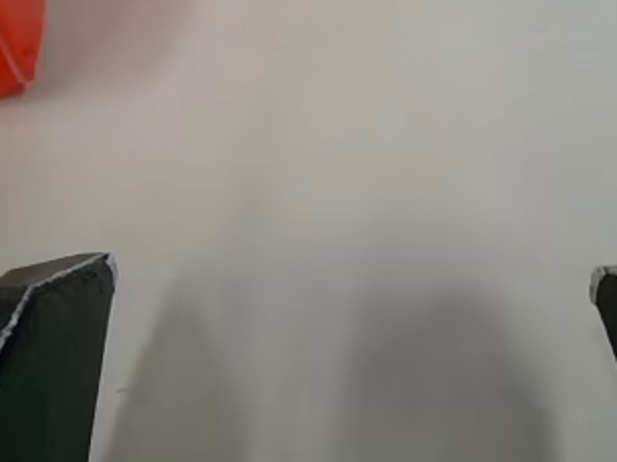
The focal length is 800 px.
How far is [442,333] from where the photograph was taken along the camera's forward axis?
0.116 m

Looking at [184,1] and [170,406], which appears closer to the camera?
[170,406]

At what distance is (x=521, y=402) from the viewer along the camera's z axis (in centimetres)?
11.0

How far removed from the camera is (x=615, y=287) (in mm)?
95

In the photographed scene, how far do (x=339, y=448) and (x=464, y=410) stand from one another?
0.018m

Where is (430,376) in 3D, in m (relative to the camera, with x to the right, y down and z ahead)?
(0.017, 0.021, 0.112)

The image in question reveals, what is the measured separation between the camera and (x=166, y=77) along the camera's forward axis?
0.473ft

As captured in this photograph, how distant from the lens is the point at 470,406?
110 mm

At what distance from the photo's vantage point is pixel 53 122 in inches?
5.47

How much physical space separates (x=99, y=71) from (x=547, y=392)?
9.5cm

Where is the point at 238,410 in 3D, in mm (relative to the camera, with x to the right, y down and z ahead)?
(-10, 25, 110)

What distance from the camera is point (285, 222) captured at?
127 millimetres

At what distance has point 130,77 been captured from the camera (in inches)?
5.68

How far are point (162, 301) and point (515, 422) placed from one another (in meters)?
0.054

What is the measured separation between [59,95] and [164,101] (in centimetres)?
1.9

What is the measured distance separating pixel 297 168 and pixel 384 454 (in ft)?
0.163

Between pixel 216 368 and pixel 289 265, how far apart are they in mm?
20

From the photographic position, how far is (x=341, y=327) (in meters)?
0.117

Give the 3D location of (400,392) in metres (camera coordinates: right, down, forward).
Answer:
(0.013, 0.023, 0.111)
